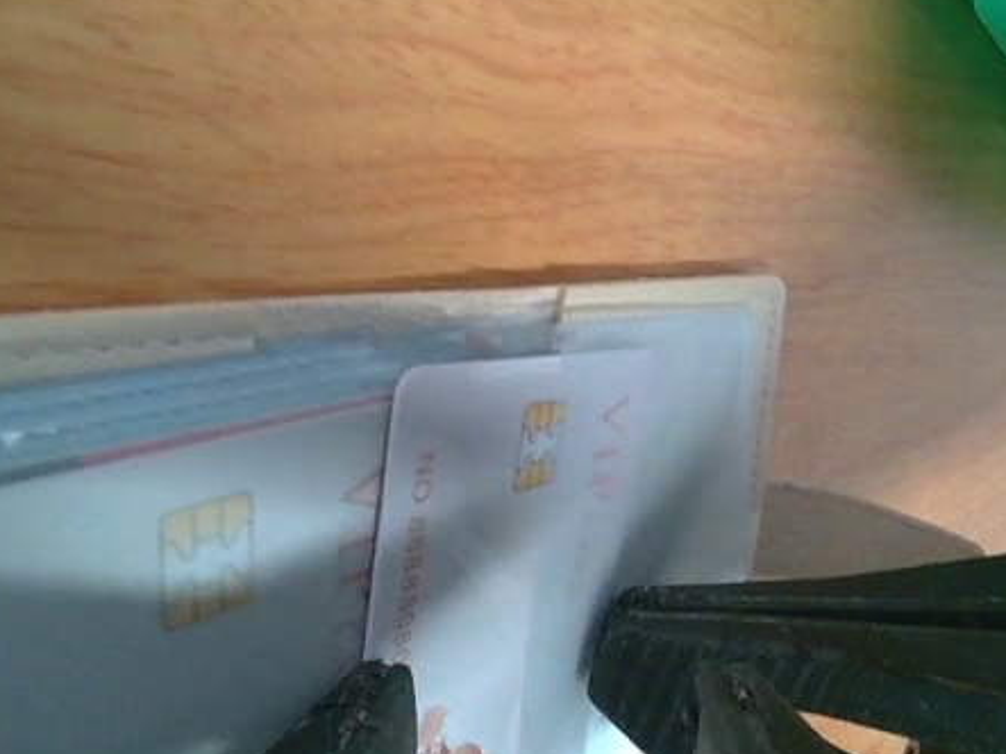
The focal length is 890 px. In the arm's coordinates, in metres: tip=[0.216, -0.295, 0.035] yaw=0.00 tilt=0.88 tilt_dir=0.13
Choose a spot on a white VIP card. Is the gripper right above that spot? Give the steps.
White VIP card: at (514, 450)
Where the gripper would land: (444, 647)
Error right in the picture ≈ 0.013 m
Error up in the picture ≈ 0.021 m
Picture right, in the arm's axes = (cos(yaw), sin(yaw)) = (cos(0.00), sin(0.00)) = (1.000, 0.000)
Picture up, in the arm's axes = (-sin(yaw), cos(yaw)) = (0.000, 1.000)
Move = error right · picture right + error up · picture up = 0.013 · (1.000, 0.000) + 0.021 · (0.000, 1.000) = (0.013, 0.021) m
Target = tip + move = (0.216, -0.295) + (0.013, 0.021) = (0.229, -0.274) m
Distance to move = √(0.013² + 0.021²) = 0.025 m
Lined up (within 0.02 m)? 0.025 ≥ 0.02, so no
